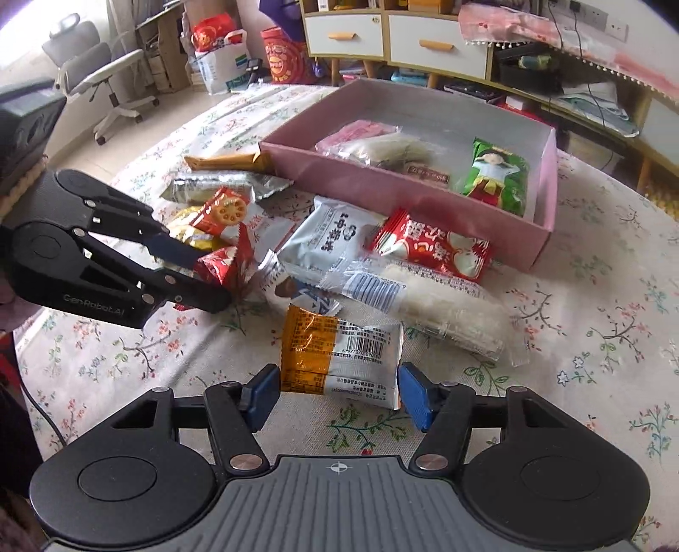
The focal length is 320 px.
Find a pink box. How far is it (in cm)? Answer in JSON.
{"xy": [446, 119], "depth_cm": 33.1}
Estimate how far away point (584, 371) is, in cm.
15.9
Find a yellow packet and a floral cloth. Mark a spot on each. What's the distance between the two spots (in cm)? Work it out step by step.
Yellow packet: pixel (329, 355), depth ≈ 15.2 cm
Floral cloth: pixel (597, 305), depth ≈ 18.5 cm
Offset across the image ≈ 20.5 cm
Depth offset = 18.5 - 15.2 = 3.3 cm
Straight-line distance = sqrt(offset across the image^2 + depth offset^2) = sqrt(20.5^2 + 3.3^2) = 20.8 cm
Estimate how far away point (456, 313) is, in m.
0.172
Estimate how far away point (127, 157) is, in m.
1.247
